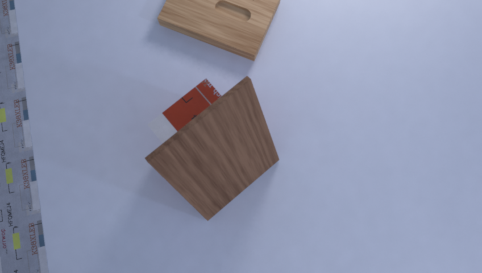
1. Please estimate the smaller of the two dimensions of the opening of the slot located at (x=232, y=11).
27 millimetres.
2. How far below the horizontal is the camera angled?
77°.
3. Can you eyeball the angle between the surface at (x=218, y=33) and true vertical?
90°.
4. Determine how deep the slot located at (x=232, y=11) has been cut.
7 millimetres.
